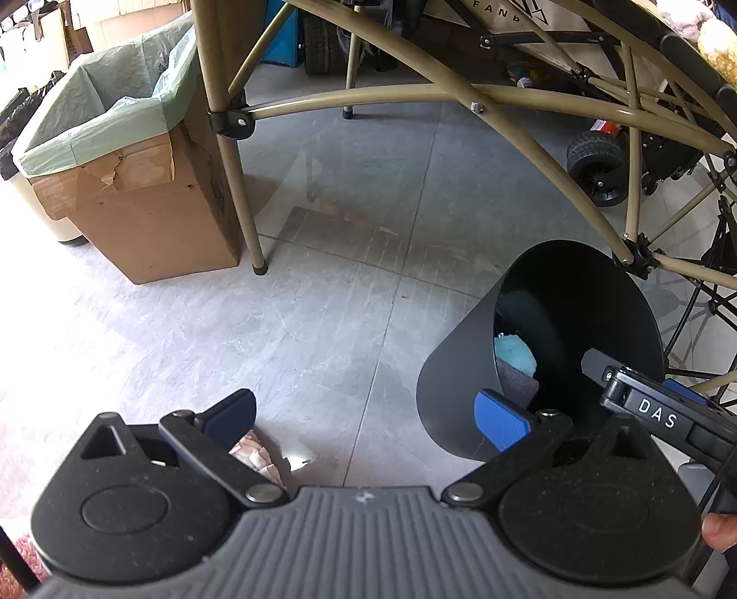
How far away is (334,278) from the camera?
0.556m

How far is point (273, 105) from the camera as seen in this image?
0.244 m

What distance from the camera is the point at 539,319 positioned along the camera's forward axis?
43.5 centimetres

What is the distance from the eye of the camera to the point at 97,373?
451 mm

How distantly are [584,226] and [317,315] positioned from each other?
633 millimetres

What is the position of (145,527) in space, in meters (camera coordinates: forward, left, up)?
(0.042, 0.039, -0.039)

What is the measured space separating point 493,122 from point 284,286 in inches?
16.58

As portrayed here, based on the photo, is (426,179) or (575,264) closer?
(575,264)

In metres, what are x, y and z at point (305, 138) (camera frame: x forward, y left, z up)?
(0.666, 0.130, 0.363)

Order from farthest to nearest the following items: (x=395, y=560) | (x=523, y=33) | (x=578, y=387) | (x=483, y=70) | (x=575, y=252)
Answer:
(x=483, y=70) > (x=523, y=33) > (x=578, y=387) > (x=575, y=252) > (x=395, y=560)

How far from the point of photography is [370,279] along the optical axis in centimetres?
56.1

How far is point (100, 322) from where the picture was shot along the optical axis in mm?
481

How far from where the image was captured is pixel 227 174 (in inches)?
12.80

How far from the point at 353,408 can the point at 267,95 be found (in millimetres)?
744

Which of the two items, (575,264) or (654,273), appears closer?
(575,264)

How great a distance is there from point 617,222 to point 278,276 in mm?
820

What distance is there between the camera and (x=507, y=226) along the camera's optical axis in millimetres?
635

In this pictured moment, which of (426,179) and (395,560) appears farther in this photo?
(426,179)

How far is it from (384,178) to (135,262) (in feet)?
1.575

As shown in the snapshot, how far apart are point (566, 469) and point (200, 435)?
9.0 centimetres

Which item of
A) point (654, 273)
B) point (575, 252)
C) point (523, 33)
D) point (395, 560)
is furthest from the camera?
point (654, 273)

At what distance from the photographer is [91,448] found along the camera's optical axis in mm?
64

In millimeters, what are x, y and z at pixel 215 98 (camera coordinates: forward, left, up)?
(233, 128, 178)
